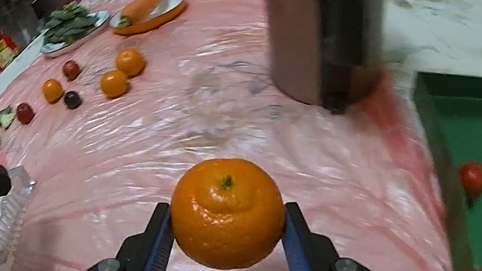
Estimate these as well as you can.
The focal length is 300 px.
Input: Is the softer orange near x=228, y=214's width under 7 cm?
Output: yes
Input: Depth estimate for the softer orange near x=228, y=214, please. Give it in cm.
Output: The estimated depth of the softer orange near x=228, y=214 from the camera is 10 cm.
